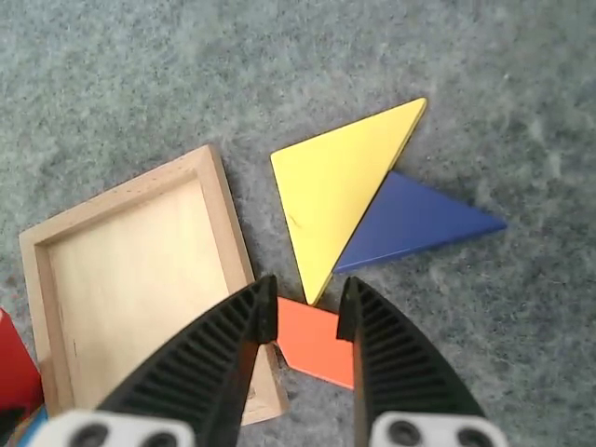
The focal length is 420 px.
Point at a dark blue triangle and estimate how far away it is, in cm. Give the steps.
Position in the image: (408, 219)
Opposite edges: (399, 174), (420, 250)
Apparent size = √((420 - 399)² + (250 - 174)²) = 79 px
Actual size ≈ 3.1 cm
Distance = focal length × actual size / apparent size = 420 × 3.1 / 79 = 16.5 cm
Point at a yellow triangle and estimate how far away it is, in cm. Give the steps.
Position in the image: (330, 174)
Opposite edges: (278, 151), (369, 202)
Apparent size = √((369 - 278)² + (202 - 151)²) = 104 px
Actual size ≈ 4.7 cm
Distance = focal length × actual size / apparent size = 420 × 4.7 / 104 = 19.0 cm
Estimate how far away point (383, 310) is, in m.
0.117
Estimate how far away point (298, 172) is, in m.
0.184
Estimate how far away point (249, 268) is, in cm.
19.2
